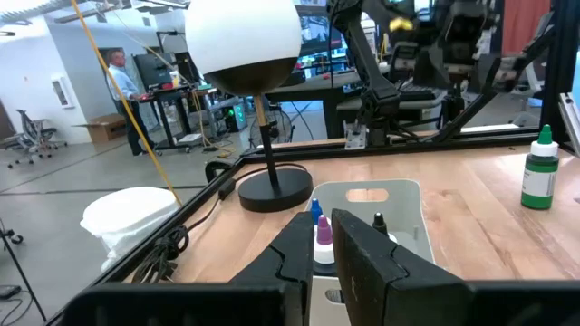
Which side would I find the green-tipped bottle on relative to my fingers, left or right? Confirmed: right.
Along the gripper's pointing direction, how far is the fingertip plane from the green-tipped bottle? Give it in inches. The green-tipped bottle is 11.0 inches ahead.
